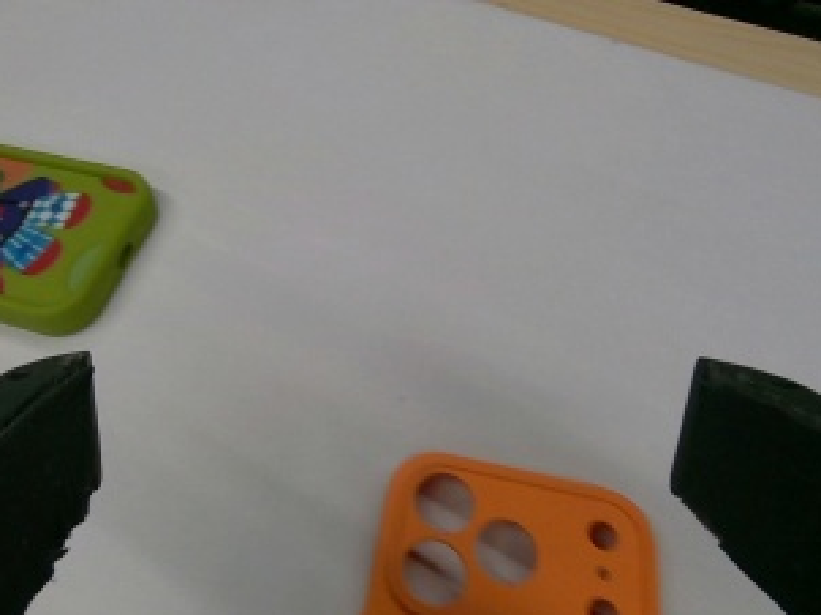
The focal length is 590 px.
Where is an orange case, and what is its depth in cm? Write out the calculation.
Pixel: (512, 572)
Opposite edges: (376, 553), (653, 553)
Span in the image = 653 - 376 = 277 px
True span ~ 7.6 cm
Distance from the camera = focal length * true span / span in the image = 590 * 7.6 / 277 = 16.2 cm
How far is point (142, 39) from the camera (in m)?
0.312
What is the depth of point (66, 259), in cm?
21.6
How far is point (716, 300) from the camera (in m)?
0.215
